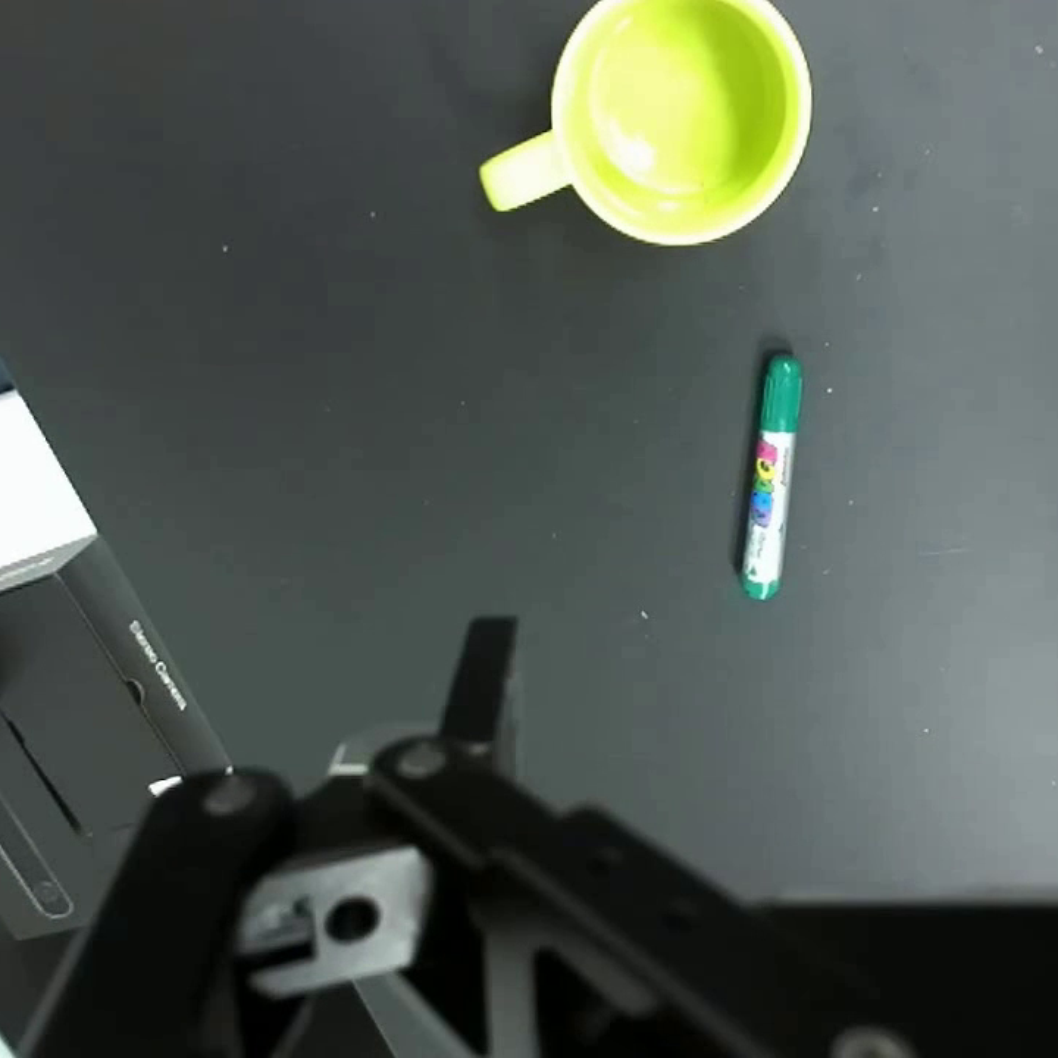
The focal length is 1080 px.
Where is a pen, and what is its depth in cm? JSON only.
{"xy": [763, 556], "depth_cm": 51.5}
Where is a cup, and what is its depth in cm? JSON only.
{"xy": [672, 141], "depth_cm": 44.7}
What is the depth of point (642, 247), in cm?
47.3
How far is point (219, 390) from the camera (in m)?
0.512
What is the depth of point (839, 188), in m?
0.459
